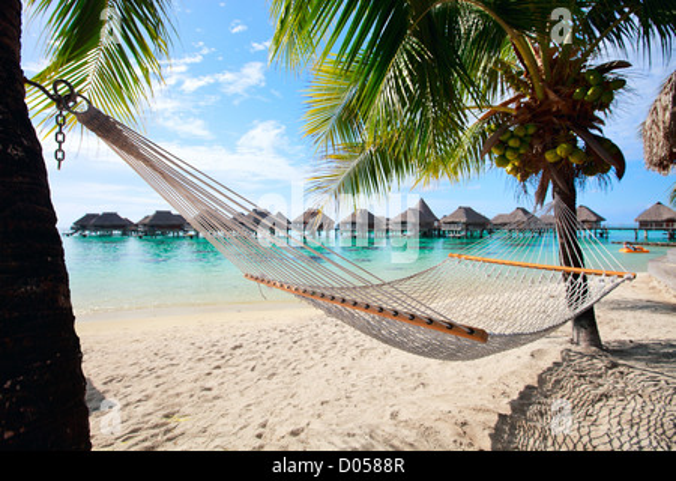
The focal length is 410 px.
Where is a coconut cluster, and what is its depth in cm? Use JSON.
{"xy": [559, 142], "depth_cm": 300.5}
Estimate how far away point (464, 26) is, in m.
3.358
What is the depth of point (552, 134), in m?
3.053
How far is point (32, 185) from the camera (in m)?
1.513
